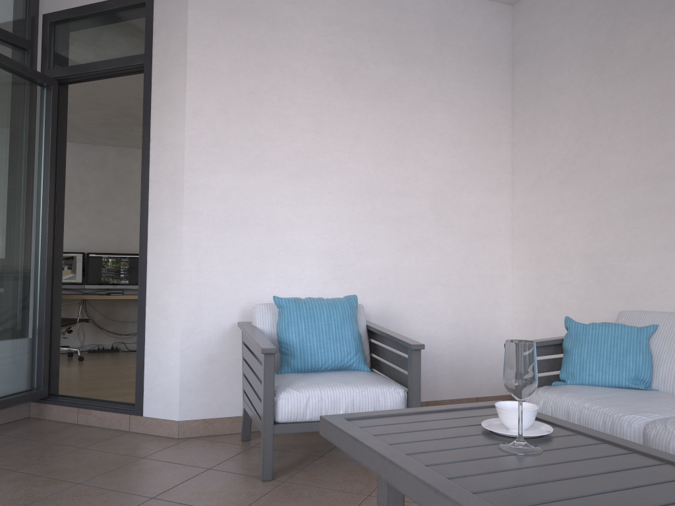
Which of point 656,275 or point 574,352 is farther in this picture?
point 656,275

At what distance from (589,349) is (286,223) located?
5.93 ft

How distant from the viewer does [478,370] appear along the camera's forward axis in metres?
4.03

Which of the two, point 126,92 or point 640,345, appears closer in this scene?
point 640,345

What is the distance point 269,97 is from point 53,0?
1608 millimetres

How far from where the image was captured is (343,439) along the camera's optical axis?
1.69m

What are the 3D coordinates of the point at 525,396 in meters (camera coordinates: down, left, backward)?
(0.38, -0.49, -1.53)

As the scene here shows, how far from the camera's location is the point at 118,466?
2.78 m

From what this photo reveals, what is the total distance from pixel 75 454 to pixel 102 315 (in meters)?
4.97

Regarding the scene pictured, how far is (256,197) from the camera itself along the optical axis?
3476mm

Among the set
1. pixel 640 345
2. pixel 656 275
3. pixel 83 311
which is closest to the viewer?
pixel 640 345

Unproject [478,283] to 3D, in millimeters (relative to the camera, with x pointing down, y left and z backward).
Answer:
(213, -976, -4055)

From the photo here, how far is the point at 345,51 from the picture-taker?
3.73 meters

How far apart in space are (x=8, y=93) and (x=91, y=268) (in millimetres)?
4405

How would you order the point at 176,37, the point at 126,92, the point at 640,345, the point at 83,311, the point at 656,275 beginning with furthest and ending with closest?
the point at 83,311 > the point at 126,92 > the point at 176,37 > the point at 656,275 > the point at 640,345

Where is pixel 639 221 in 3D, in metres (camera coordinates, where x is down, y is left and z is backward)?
(-0.17, -1.65, -3.19)

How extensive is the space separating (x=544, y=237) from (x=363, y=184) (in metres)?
1.25

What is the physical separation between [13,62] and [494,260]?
10.7 feet

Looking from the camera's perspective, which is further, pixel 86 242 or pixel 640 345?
pixel 86 242

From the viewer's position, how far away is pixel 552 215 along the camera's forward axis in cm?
381

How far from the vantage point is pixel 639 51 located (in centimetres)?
323

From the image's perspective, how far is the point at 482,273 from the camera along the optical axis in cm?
407

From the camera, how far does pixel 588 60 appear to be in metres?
3.56
